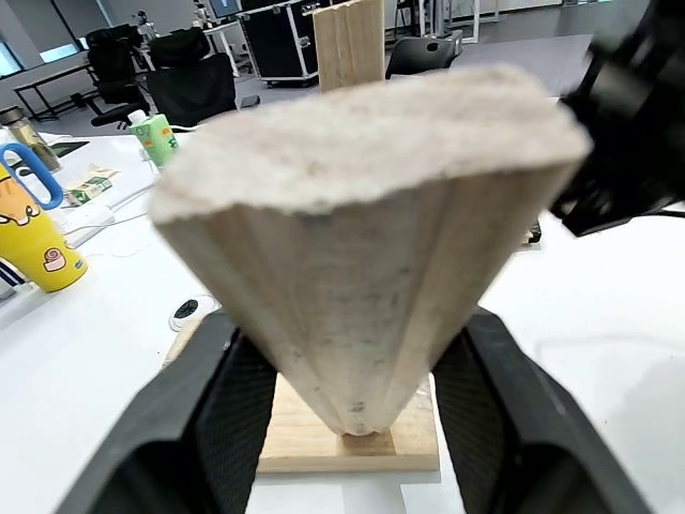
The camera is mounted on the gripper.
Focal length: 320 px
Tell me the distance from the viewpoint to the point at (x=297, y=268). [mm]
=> 47 millimetres.
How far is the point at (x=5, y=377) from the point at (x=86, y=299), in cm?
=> 9.9 centimetres.
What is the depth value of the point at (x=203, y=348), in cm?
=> 6.2 centimetres.
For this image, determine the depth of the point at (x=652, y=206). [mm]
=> 135 millimetres.
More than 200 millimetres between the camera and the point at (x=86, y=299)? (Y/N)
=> Y.
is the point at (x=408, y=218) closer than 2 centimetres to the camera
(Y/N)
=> N.
